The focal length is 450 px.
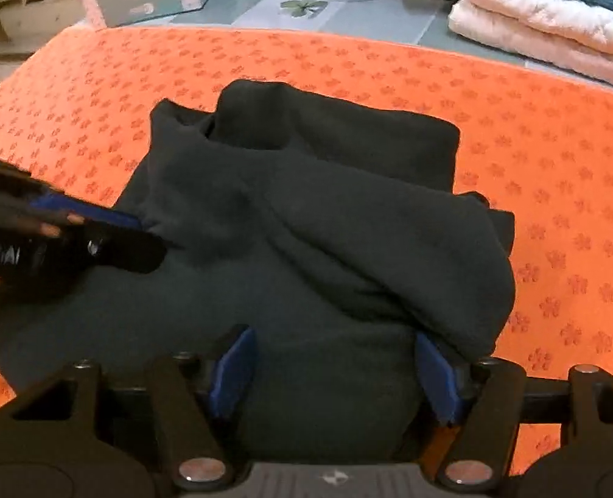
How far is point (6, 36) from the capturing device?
2.614m

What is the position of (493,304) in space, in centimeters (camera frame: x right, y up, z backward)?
(5.7, -1.7, -13.0)

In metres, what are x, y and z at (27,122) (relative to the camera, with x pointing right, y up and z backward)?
(-0.288, 0.124, -0.386)

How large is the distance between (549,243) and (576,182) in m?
0.056

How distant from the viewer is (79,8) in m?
2.193

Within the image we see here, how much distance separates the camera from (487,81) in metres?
0.312

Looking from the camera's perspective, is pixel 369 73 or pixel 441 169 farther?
pixel 369 73

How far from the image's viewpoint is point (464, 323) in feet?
0.423

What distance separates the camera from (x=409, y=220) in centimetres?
14.2

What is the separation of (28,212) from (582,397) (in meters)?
0.164

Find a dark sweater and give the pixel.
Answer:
(312, 243)

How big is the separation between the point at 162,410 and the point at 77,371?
2.3 centimetres

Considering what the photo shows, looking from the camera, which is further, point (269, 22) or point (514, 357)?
point (269, 22)

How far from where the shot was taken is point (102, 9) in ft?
1.545

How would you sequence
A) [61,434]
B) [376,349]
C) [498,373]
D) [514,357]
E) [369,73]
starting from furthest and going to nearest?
1. [369,73]
2. [514,357]
3. [376,349]
4. [498,373]
5. [61,434]

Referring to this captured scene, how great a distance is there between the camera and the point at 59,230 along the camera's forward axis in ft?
0.473

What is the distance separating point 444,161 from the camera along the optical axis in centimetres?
16.6

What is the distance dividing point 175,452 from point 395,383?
0.089 metres
